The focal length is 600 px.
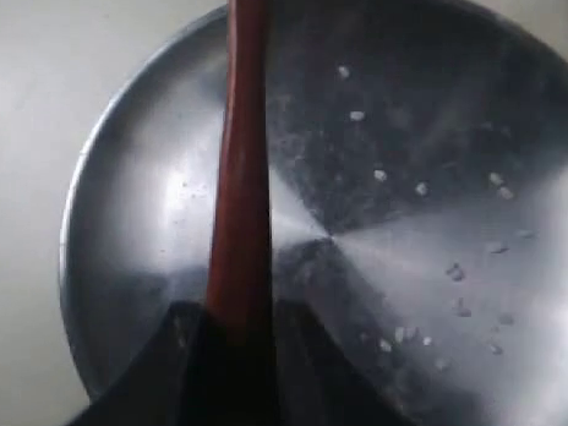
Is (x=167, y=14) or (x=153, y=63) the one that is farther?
(x=167, y=14)

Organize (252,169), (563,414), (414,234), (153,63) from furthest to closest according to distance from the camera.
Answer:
(153,63), (414,234), (563,414), (252,169)

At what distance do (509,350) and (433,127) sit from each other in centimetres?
7.9

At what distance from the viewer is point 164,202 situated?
227 millimetres

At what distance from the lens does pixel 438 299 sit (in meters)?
0.207

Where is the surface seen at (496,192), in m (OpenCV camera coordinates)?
(0.072, -0.007, 0.212)

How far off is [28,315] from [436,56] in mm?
182

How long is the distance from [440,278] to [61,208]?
14.6 centimetres

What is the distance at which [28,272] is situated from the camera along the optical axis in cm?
23.4

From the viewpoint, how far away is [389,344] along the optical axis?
0.205 metres

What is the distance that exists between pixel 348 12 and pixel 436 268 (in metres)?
0.100

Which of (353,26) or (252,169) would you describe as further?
(353,26)

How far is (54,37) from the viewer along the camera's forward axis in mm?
262

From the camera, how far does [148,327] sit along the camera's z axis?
21.7 cm

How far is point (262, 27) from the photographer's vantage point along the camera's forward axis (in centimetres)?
11.3

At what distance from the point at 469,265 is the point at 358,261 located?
1.43 inches

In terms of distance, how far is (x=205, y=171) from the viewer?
0.228 metres

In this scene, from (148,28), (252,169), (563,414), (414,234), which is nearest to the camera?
(252,169)

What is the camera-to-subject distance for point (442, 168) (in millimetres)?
218

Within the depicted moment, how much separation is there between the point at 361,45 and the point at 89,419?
7.23 inches

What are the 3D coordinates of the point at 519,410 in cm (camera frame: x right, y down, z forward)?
(7.1, 6.0, 19.3)

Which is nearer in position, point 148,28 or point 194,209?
point 194,209

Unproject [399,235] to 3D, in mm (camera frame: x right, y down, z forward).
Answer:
(40, 8, 214)
